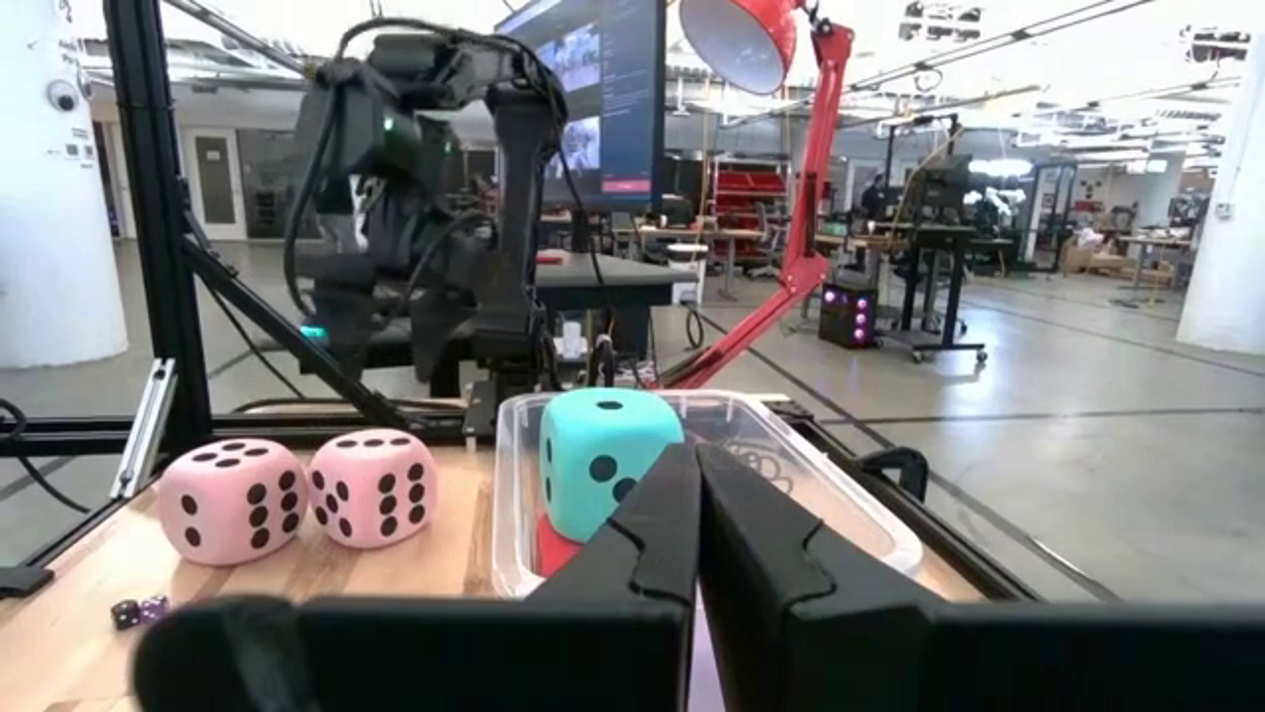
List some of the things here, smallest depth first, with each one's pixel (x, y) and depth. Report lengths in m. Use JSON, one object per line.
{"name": "teal dice", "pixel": [595, 444], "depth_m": 0.377}
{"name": "small purple dice", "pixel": [127, 614], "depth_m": 0.430}
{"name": "small purple dice", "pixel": [151, 610], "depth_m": 0.437}
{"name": "pink dice", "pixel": [236, 501], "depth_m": 0.487}
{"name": "pink dice", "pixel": [370, 489], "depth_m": 0.514}
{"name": "red desk lamp", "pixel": [752, 44], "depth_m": 0.583}
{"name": "large monitor", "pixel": [607, 56], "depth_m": 1.070}
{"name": "black rolling cart", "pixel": [939, 188], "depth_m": 4.644}

